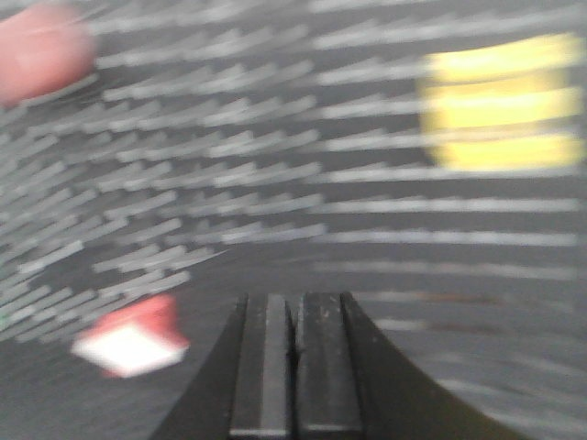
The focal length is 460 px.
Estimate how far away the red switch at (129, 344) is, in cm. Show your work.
Real span ~ 4.4 cm
Endpoints: (118, 310), (139, 373)
Span in pixels = sqrt((139 - 118)**2 + (373 - 310)**2) = 66 px
Distance = focal length * real span / span in pixels = 460 * 4.4 / 66 = 30.7 cm
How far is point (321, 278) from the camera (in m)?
0.24
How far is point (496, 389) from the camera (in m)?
0.23
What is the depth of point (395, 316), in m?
0.24
